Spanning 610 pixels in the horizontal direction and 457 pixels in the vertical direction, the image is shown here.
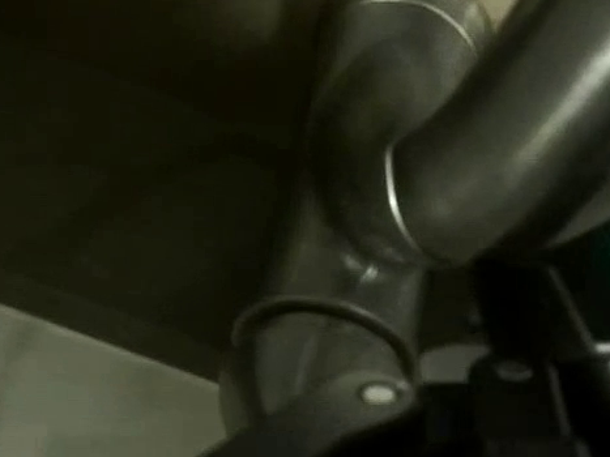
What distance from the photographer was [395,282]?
0.806ft

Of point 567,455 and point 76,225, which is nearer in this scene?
point 567,455

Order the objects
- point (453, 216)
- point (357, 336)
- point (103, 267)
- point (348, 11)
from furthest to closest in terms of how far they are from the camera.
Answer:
point (103, 267) > point (348, 11) > point (357, 336) > point (453, 216)

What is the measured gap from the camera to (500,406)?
11.8 centimetres

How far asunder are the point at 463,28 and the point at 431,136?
171mm

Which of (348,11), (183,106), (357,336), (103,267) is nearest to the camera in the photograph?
(357,336)

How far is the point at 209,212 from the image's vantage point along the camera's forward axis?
0.374 m

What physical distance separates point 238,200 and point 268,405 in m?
0.162

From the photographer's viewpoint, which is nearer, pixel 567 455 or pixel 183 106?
pixel 567 455

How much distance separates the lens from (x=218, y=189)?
0.380 metres

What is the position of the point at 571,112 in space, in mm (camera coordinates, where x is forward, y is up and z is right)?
(120, 15, 34)

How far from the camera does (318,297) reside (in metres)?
0.240

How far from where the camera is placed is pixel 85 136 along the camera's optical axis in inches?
14.74

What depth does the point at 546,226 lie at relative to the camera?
0.141 metres

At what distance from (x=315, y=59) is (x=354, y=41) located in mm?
29

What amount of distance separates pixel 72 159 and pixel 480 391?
0.274 m

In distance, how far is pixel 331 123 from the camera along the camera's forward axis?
267 millimetres

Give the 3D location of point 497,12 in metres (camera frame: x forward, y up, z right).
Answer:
(0.327, 0.074, 0.066)

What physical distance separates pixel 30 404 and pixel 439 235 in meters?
0.210

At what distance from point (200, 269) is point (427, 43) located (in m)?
0.124

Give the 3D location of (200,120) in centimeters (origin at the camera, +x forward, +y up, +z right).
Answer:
(39.2, 4.4, -4.2)

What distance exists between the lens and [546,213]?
0.451ft
